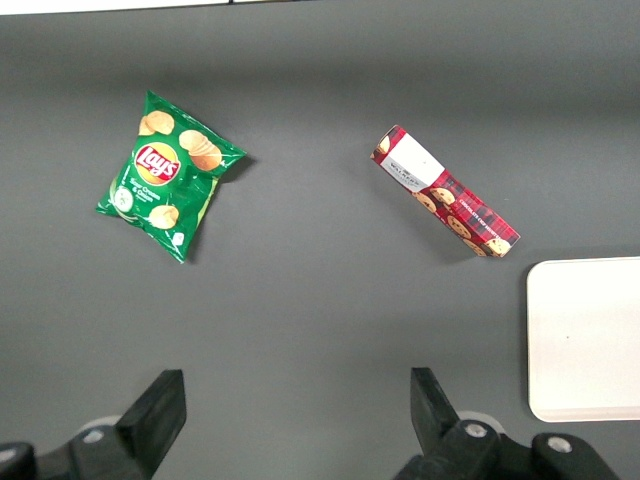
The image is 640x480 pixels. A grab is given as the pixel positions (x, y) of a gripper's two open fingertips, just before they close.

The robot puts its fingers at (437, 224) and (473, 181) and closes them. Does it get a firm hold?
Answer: Yes

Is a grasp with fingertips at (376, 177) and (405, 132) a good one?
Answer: No

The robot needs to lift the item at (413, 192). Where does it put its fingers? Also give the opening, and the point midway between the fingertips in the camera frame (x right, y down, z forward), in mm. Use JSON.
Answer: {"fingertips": [[429, 217], [462, 173]], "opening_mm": 79, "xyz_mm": [178, -72, 558]}

